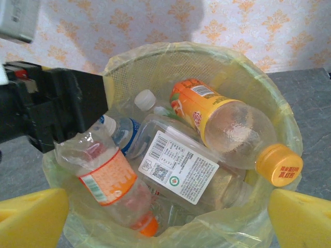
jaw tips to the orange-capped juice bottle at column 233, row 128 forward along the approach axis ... 103 mm
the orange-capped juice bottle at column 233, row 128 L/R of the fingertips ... Right
